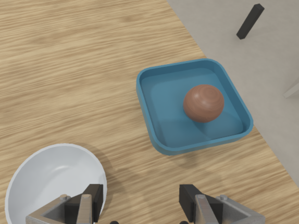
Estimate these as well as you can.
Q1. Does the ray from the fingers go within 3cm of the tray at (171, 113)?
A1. no

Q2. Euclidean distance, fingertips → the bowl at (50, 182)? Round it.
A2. 12cm

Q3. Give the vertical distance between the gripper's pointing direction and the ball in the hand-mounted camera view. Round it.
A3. 7cm up

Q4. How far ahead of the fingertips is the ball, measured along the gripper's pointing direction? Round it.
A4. 7cm

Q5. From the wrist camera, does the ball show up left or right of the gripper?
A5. right

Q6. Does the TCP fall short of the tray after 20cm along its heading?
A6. no

